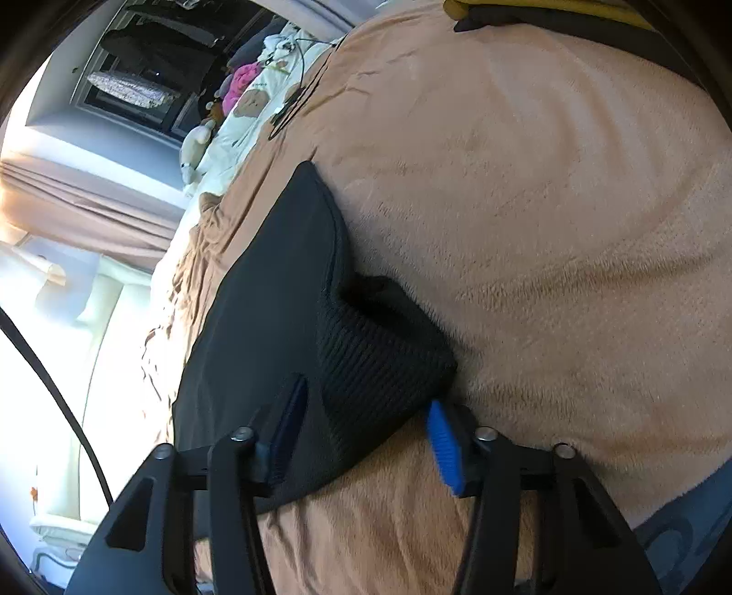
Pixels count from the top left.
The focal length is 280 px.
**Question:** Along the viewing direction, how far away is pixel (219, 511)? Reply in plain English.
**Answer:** Along the camera's viewing axis, pixel (219, 511) is 0.05 metres out.

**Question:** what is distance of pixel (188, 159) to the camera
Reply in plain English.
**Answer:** The camera is separated from pixel (188, 159) by 1.27 metres.

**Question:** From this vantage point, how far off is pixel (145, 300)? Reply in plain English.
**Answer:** The camera sees pixel (145, 300) at a depth of 1.62 metres.

